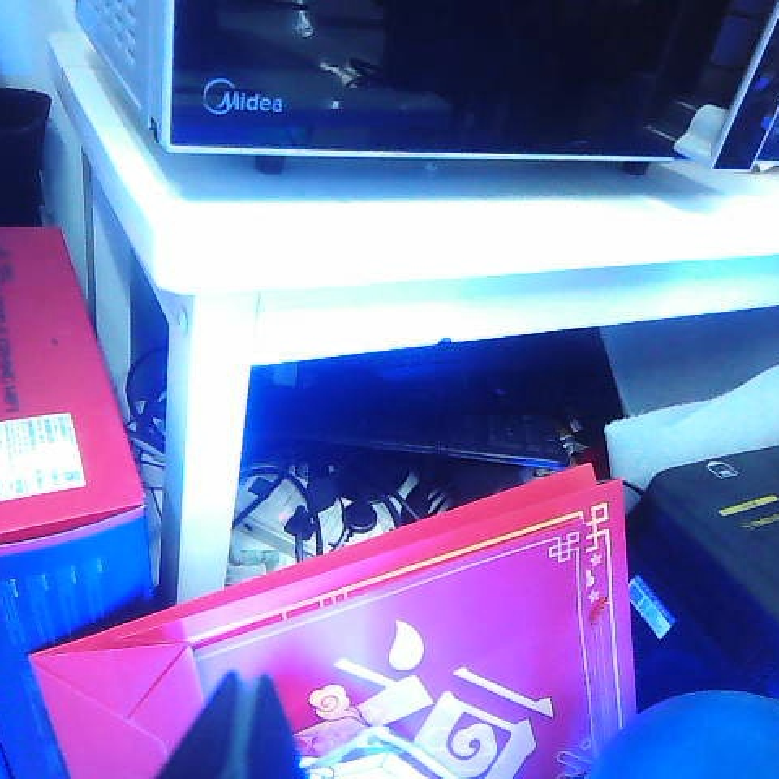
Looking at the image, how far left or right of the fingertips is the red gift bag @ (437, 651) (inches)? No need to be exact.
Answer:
Maybe 3 in right.
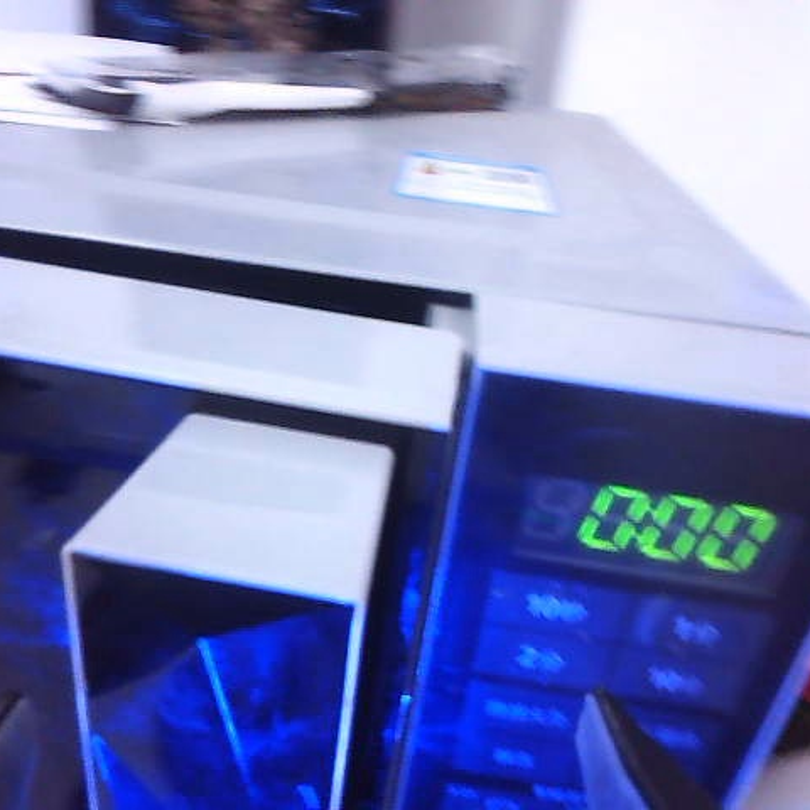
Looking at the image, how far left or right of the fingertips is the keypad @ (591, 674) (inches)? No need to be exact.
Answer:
Maybe 2 in right.
